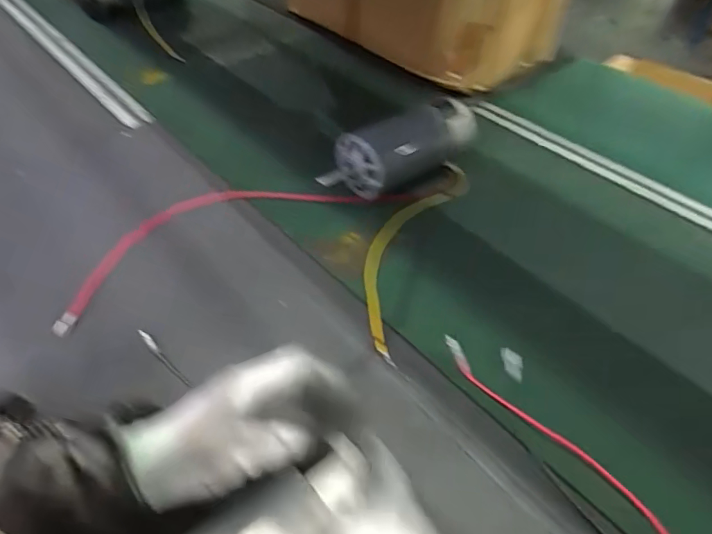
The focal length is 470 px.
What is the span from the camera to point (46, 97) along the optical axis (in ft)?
2.45

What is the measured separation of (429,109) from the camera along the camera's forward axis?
0.60 meters

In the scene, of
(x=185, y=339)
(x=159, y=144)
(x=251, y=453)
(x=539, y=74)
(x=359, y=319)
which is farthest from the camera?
(x=539, y=74)

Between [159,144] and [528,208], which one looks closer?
[528,208]

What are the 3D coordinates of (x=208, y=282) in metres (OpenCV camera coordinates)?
(-0.155, 0.017, 0.495)

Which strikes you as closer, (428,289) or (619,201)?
(428,289)

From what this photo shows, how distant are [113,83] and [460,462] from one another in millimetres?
779

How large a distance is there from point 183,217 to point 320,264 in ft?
0.57

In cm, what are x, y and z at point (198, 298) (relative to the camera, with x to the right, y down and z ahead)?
(-16.8, 3.4, 50.1)

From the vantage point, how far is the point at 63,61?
0.82m

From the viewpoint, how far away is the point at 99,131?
0.68 meters

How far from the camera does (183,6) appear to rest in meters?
1.01

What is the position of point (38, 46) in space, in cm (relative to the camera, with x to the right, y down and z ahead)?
(-58.5, -40.7, 85.9)

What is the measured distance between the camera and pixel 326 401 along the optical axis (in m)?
0.30

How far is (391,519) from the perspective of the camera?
22.2 cm

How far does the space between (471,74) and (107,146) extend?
55.6 cm

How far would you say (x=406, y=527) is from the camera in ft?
0.73

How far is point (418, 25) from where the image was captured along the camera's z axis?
106.2 cm

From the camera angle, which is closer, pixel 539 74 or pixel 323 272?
pixel 323 272

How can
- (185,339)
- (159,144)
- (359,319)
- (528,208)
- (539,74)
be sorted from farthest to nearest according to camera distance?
(539,74) > (159,144) > (528,208) > (185,339) > (359,319)

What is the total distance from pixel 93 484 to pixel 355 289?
28.7 centimetres

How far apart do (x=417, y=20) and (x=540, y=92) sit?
0.36 meters

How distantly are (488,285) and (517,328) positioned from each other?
6.0cm
